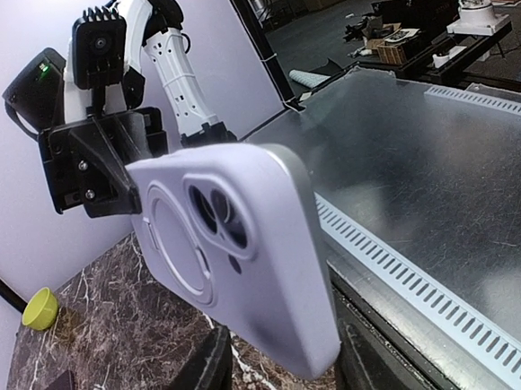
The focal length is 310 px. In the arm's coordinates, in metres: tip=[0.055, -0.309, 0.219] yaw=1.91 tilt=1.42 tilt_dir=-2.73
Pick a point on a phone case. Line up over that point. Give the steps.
Phone case: pixel (228, 232)
Spot straight below the gripper: (284, 338)
Error right in the picture ≈ 0.005 m (as if seen from straight overhead; perspective puts the point's pixel left of the landing spot)
Error up in the picture ≈ 0.008 m
Picture right, in the arm's axes = (cos(yaw), sin(yaw)) = (cos(1.91), sin(1.91)) = (-0.333, 0.943)
Picture up, in the arm's axes = (-sin(yaw), cos(yaw)) = (-0.943, -0.333)
Move = error right × picture right + error up × picture up = 0.005 × (-0.333, 0.943) + 0.008 × (-0.943, -0.333) = (-0.009, 0.002) m
Target = tip + move = (0.055, -0.309) + (-0.009, 0.002) = (0.046, -0.307) m
Distance to move = √((-0.009)² + 0.002²) = 0.009 m
Already lined up (within 0.02 m)? 0.009 < 0.02, so yes
